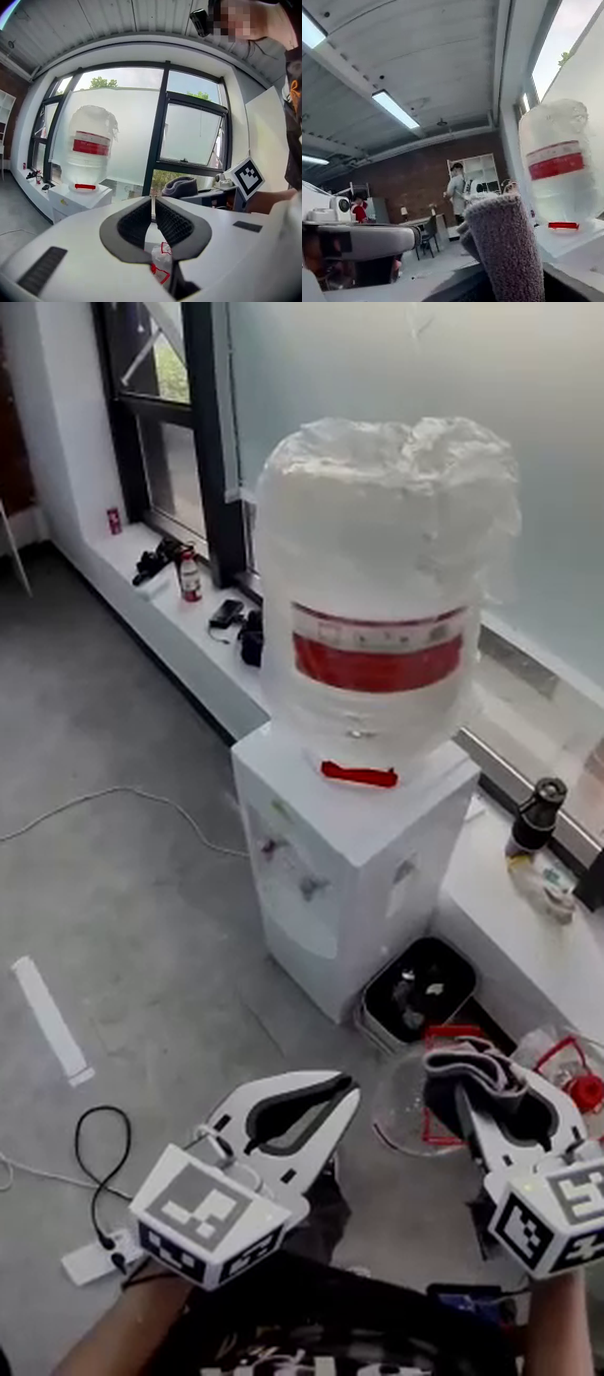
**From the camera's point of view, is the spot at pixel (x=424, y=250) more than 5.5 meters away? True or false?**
False.

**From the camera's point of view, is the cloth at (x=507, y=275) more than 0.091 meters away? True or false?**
False.

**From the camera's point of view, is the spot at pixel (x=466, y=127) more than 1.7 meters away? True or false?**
True.

